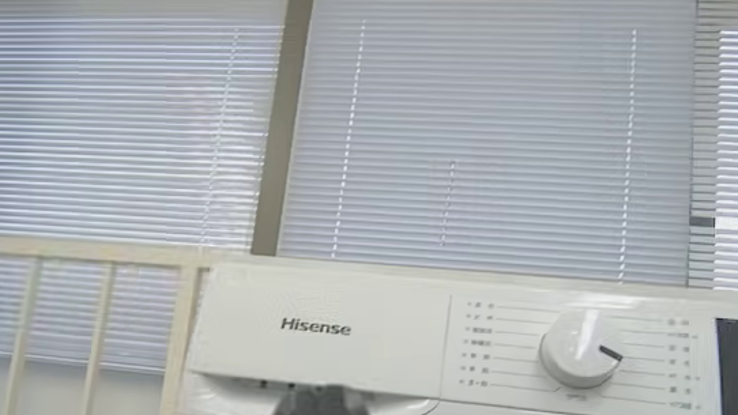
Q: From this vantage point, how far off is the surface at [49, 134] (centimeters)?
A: 126.5 centimeters, roughly.
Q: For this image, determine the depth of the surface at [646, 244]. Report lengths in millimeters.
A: Estimated at 1130 millimeters.
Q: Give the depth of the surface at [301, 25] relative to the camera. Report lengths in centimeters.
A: The surface at [301, 25] sits about 127.6 centimeters away.
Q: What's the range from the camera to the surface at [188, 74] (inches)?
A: About 50.0 inches from the camera.
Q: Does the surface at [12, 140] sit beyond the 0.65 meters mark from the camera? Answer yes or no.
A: Yes.
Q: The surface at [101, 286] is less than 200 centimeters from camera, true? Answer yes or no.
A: Yes.
